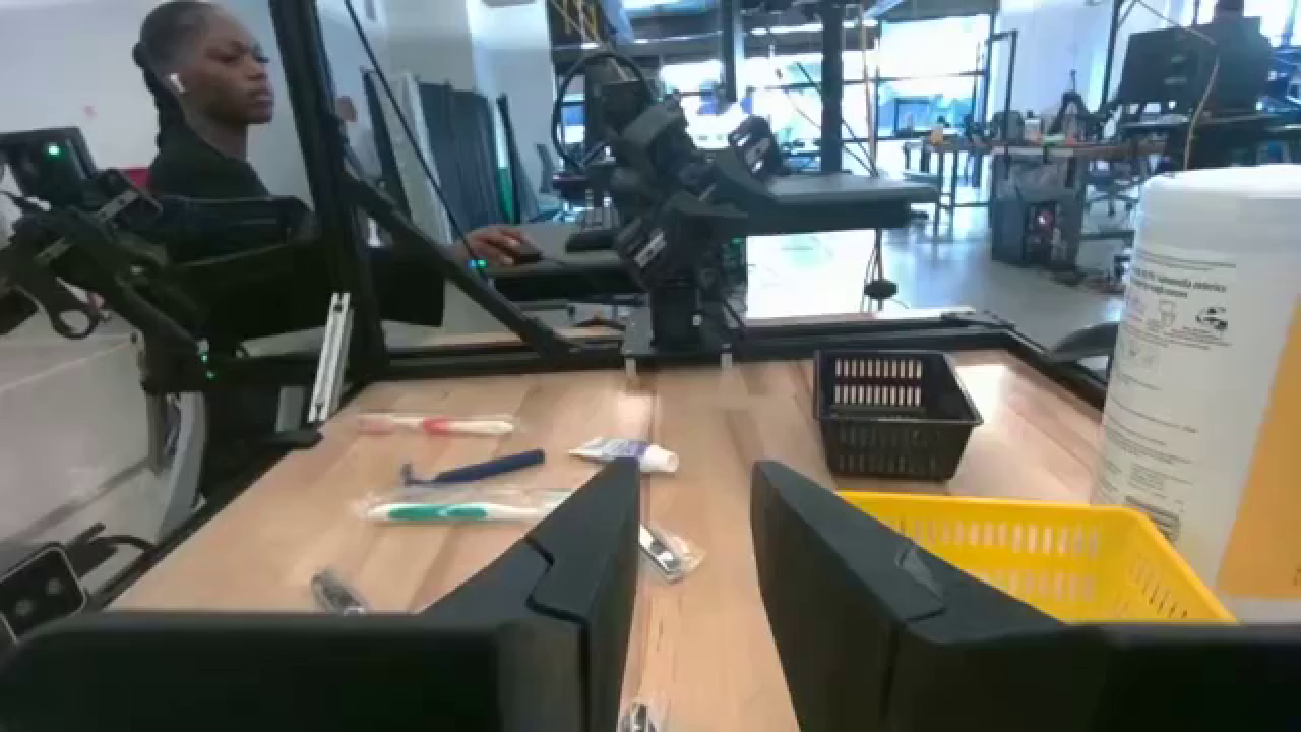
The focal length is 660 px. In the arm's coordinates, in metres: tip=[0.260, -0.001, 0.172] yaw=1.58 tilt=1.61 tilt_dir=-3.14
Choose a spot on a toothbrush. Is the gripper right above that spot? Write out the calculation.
Toothbrush: pixel (395, 511)
Where the gripper would land: below the picture
Gap right in the picture ≈ -0.204 m
Gap up in the picture ≈ 0.323 m
Picture right, in the arm's axes = (cos(yaw), sin(yaw)) = (cos(1.58), sin(1.58)) = (-0.009, 1.000)
Picture up, in the arm's axes = (-sin(yaw), cos(yaw)) = (-1.000, -0.009)
Move = gap right × picture right + gap up × picture up = -0.204 × (-0.009, 1.000) + 0.323 × (-1.000, -0.009) = (-0.321, -0.207) m
Target = tip + move = (0.260, -0.001) + (-0.321, -0.207) = (-0.061, -0.208) m
Length of the move = √((-0.321)² + (-0.207)²) = 0.382 m
Lined up (within 0.02 m)? 0.382 ≥ 0.02, so no
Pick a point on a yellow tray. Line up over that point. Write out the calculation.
Yellow tray: pixel (1082, 560)
Where the gripper would land: below the picture
Gap right in the picture ≈ 0.204 m
Gap up in the picture ≈ 0.189 m
Picture right, in the arm's axes = (cos(yaw), sin(yaw)) = (cos(1.58), sin(1.58)) = (-0.009, 1.000)
Picture up, in the arm's axes = (-sin(yaw), cos(yaw)) = (-1.000, -0.009)
Move = gap right × picture right + gap up × picture up = 0.204 × (-0.009, 1.000) + 0.189 × (-1.000, -0.009) = (-0.191, 0.202) m
Target = tip + move = (0.260, -0.001) + (-0.191, 0.202) = (0.069, 0.201) m
Length of the move = √((-0.191)² + 0.202²) = 0.278 m
Lined up to begin with (within 0.02 m)? 0.278 ≥ 0.02, so no
